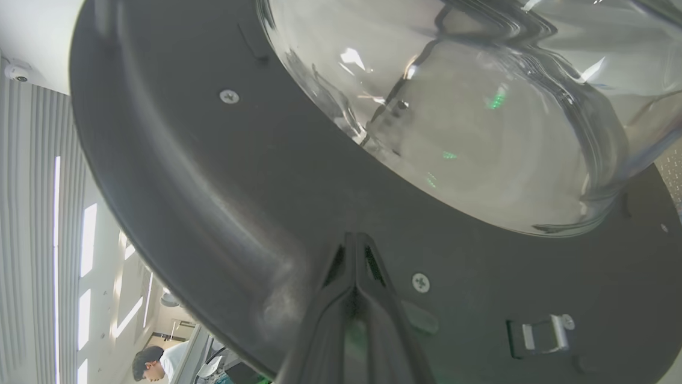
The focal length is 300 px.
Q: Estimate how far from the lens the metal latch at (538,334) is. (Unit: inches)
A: 5.0
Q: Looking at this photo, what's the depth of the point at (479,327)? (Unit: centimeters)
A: 12.0
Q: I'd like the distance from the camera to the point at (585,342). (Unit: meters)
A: 0.130
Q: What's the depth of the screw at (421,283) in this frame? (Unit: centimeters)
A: 12.3
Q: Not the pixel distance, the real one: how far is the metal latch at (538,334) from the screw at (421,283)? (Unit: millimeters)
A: 61
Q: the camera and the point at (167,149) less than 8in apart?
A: Yes.
